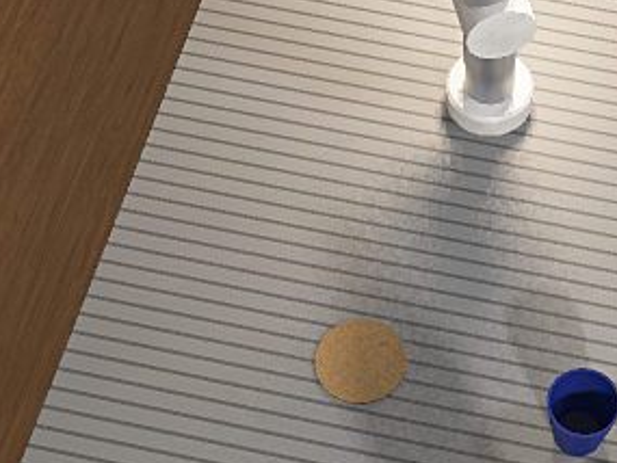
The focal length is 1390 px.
[INFO] which farther the spot at (351,349) or the spot at (5,115): spot at (5,115)
[INFO] the coaster at (360,362) depth (from camera) (feet): 4.7
[INFO] depth of the spot at (332,349) (feet): 4.7
[INFO] the spot at (453,65) depth from viewpoint (feet): 5.1
